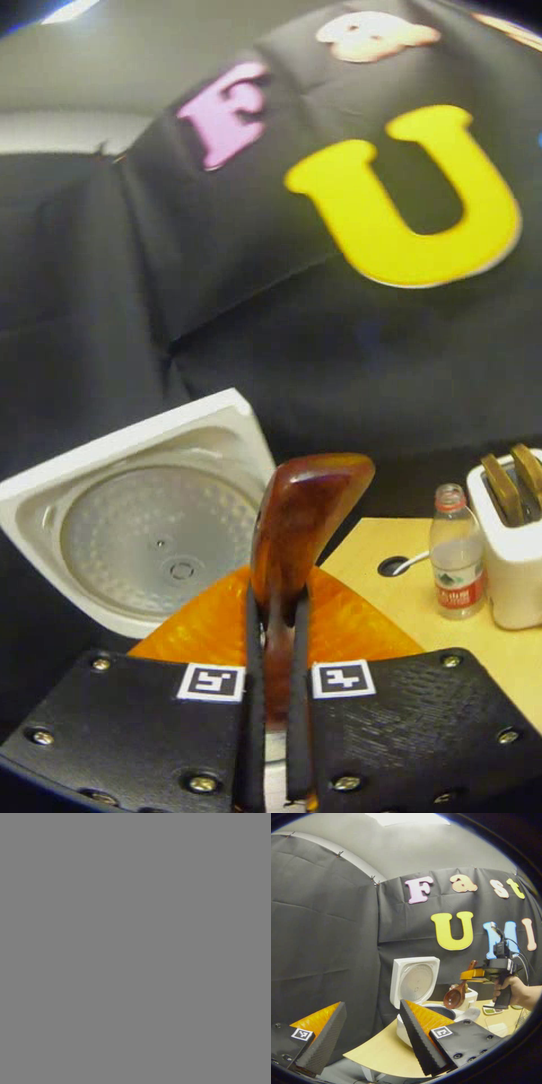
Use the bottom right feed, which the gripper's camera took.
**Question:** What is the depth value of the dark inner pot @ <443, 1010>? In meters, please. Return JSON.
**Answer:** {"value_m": 0.513}

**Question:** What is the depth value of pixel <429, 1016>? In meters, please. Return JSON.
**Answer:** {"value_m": 0.105}

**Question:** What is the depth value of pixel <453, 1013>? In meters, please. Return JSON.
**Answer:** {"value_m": 0.434}

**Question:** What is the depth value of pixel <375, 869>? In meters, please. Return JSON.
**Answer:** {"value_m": 2.337}

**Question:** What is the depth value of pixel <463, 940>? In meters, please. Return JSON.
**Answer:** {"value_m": 0.899}

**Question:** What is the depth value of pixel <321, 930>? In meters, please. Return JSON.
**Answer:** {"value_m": 0.560}

